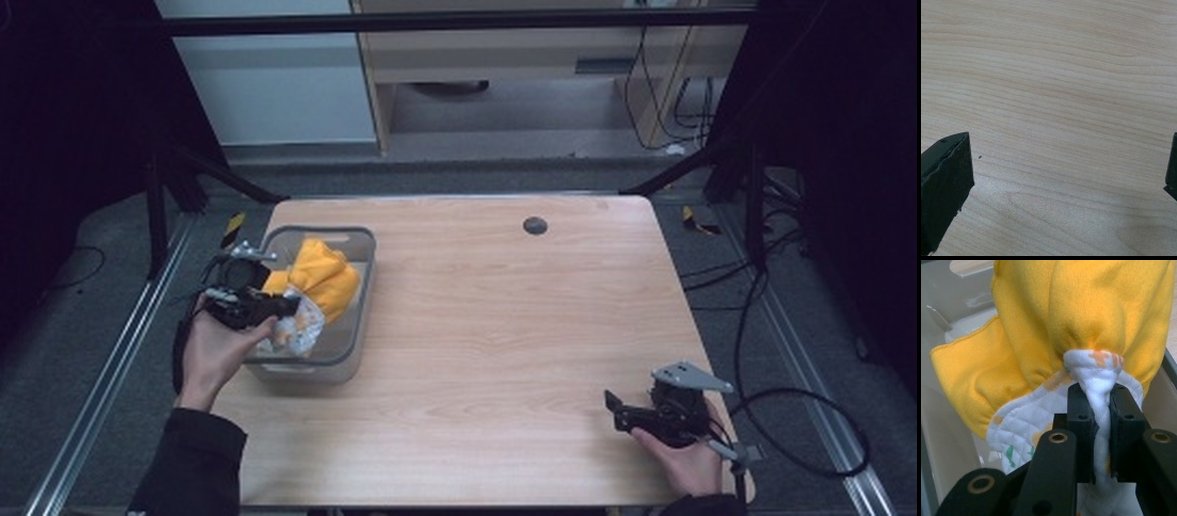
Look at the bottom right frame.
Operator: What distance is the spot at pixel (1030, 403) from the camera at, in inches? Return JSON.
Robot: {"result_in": 4.3}
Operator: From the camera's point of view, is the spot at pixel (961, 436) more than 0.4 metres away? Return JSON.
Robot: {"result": false}
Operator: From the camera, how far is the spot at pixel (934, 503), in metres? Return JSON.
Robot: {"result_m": 0.153}
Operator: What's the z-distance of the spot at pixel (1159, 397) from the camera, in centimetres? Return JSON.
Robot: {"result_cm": 18.9}
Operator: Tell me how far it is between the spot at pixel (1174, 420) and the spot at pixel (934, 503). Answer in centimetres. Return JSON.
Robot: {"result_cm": 18.1}
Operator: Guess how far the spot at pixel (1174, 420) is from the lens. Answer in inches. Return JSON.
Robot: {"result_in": 7.0}
